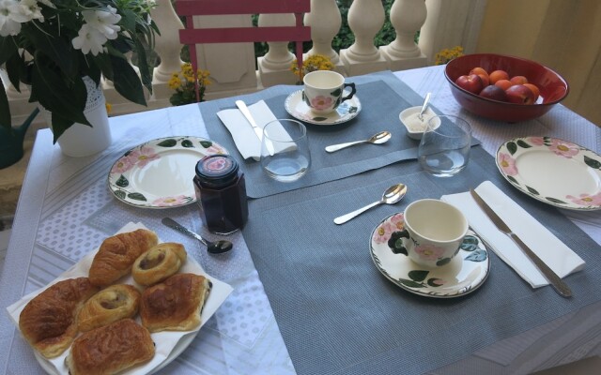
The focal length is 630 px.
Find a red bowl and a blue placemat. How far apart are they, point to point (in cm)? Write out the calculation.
Red bowl: pixel (513, 68), depth ≈ 114.0 cm
Blue placemat: pixel (360, 127), depth ≈ 104.3 cm
Gap in the image plane ≈ 31.0 cm
Depth gap = 114.0 − 104.3 = 9.7 cm
Straight-line distance = √(gap in the image plane² + depth gap²) = √(31.0² + 9.7²) = 32.5 cm
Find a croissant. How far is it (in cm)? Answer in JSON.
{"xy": [54, 316], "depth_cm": 68.3}
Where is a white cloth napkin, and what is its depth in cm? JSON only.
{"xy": [519, 228], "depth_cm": 82.5}
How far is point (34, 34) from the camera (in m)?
0.78
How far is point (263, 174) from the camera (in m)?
0.93
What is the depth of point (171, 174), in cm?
92.2
